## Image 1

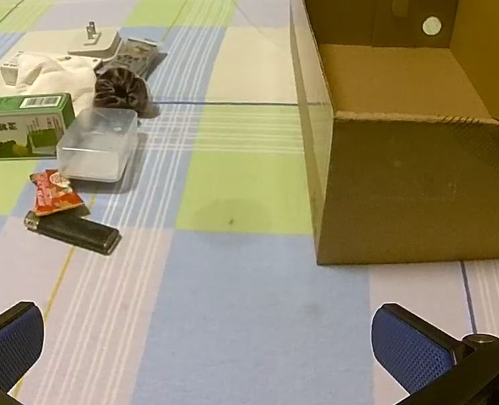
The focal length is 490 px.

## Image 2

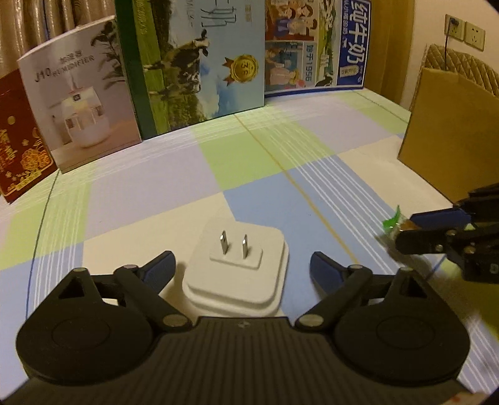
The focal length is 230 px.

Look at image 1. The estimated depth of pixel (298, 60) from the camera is 47.2 centimetres.
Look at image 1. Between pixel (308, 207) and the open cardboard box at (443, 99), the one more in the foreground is pixel (308, 207).
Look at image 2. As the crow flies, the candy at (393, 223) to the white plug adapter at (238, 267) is 12.1 centimetres.
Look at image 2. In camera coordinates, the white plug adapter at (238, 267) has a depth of 13.3 centimetres.
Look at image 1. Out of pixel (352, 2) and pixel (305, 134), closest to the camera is pixel (305, 134).
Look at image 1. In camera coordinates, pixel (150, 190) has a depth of 41.6 centimetres.
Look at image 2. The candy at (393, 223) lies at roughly 15.2 centimetres from the camera.
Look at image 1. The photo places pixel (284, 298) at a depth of 34.1 centimetres.
